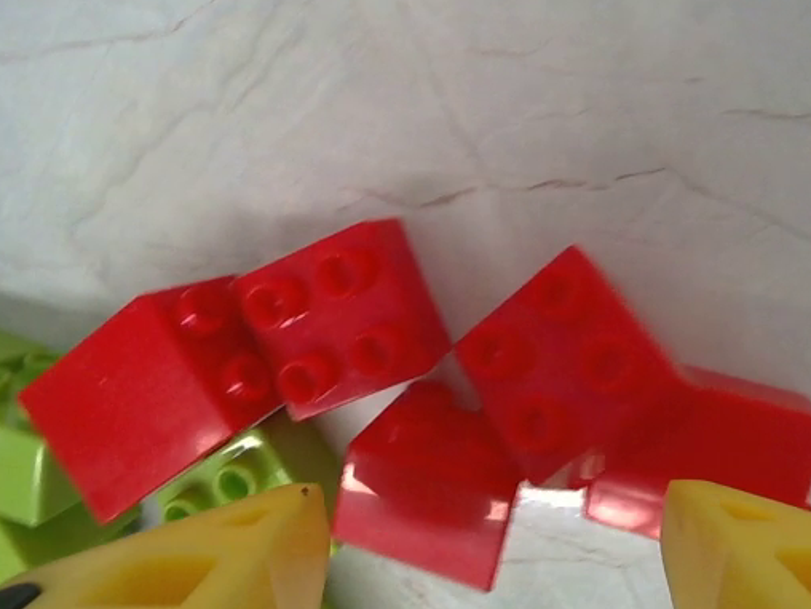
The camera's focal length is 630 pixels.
Input: Looking at the gripper camera image, is the red lego at pixel (342, 317) wider than 1 centimeter?
(A) Yes
(B) No
Output: (A) Yes
Input: With the red cube at pixel (431, 480) as the fixed target, is the red lego at pixel (342, 317) moved down or up in the image?
(A) down
(B) up
Output: (A) down
Input: Is the red cube at pixel (431, 480) less broad than 2 centimeters?
(A) No
(B) Yes
Output: (A) No
